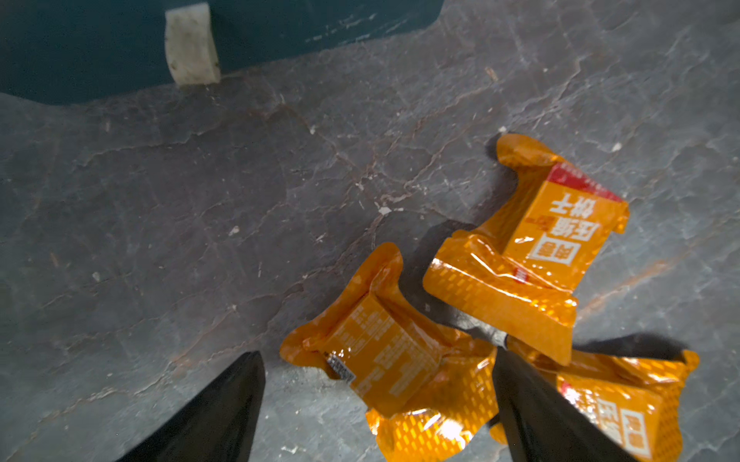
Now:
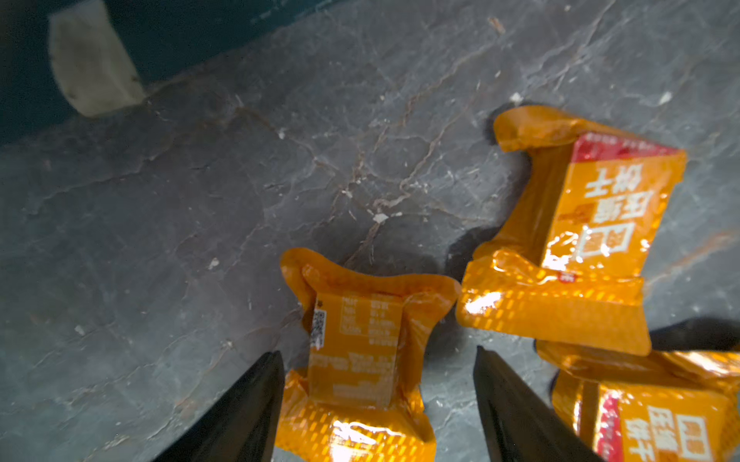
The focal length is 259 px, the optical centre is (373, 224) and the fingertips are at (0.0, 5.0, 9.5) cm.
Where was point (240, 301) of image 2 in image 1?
[251, 268]
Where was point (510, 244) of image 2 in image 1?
[484, 235]
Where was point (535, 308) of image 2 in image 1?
[488, 297]
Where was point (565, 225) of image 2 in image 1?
[530, 227]
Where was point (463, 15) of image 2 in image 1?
[467, 62]
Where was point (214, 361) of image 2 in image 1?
[216, 322]
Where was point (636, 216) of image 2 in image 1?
[582, 239]
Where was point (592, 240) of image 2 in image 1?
[546, 247]
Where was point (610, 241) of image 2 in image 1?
[559, 253]
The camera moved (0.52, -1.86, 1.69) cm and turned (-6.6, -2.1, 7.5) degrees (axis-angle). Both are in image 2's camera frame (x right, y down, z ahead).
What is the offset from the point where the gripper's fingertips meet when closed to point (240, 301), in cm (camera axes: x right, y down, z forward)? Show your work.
In image 1: (251, 268)
Lens distortion: small
Without the rotation = (251, 268) rotated by (6.6, 2.1, -7.5) degrees = (269, 252)
Disparity in y = 252 - 301 = -49 px
Pixels from centre = 252 - 224 = 28 px
Depth = (focal length · move down - pixels from centre · move ahead) / disparity = (259 · (-1.86) - 28 · 1.69) / (-49) = (-481.74 - 47.32) / (-49) = -529.06 / (-49) = 10.8 cm
Right of the camera ≈ -5.6 cm
Down from the camera ≈ 3.0 cm
Offset = (right, down, depth) - fingertips = (-5.6, 3.0, 10.8) - (0.0, 5.0, 9.5) = (-5.6, -2.0, 1.3) cm
Is that point where the fingertips would close? no
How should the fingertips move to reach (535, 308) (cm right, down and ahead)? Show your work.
In image 1: (488, 297)
Lens distortion: small
Without the rotation = (488, 297) rotated by (6.6, 2.1, -7.5) degrees = (503, 251)
Disparity in y = 251 - 308 = -57 px
Pixels from centre = 251 - 224 = 27 px
Depth = (focal length · move down - pixels from centre · move ahead) / disparity = (259 · (-1.86) - 27 · 1.69) / (-57) = (-481.74 - 45.63) / (-57) = -527.37 / (-57) = 9.3 cm
Right of the camera ≈ 5.8 cm
Down from the camera ≈ 2.8 cm
Offset = (right, down, depth) - fingertips = (5.8, 2.8, 9.3) - (0.0, 5.0, 9.5) = (5.8, -2.2, -0.2) cm
Is that point where the fingertips would close? no
